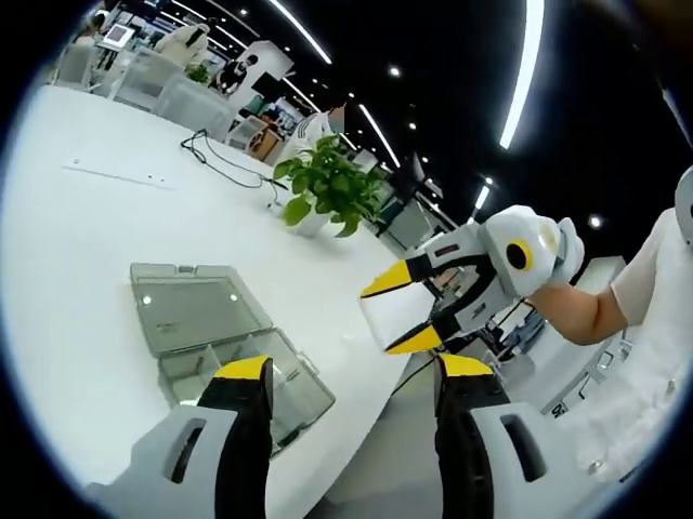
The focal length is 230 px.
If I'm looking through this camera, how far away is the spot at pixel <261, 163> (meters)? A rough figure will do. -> 1.1 m.
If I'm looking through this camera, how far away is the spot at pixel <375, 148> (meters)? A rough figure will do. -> 5.3 m.
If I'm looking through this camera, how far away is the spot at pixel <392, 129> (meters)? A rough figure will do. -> 4.4 m.
